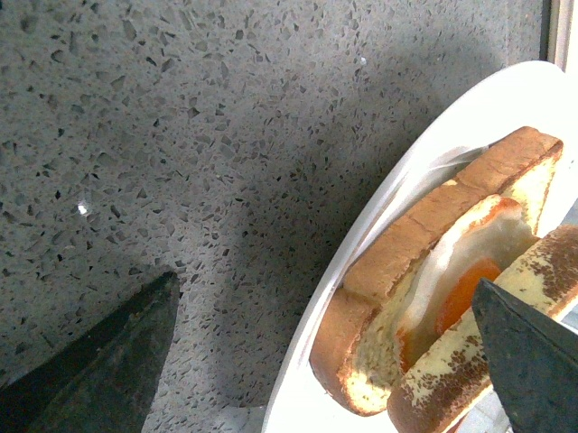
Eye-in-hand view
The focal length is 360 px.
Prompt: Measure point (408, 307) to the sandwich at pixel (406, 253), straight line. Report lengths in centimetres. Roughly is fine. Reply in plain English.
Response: The Euclidean distance from point (408, 307) to the sandwich at pixel (406, 253) measures 2 cm.

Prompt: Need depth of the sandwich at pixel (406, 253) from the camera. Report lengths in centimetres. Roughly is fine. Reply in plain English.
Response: Looking through the camera, the sandwich at pixel (406, 253) is about 14 cm away.

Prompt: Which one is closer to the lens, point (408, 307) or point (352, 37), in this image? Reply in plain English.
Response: Between point (408, 307) and point (352, 37), the lens is nearest to point (352, 37).

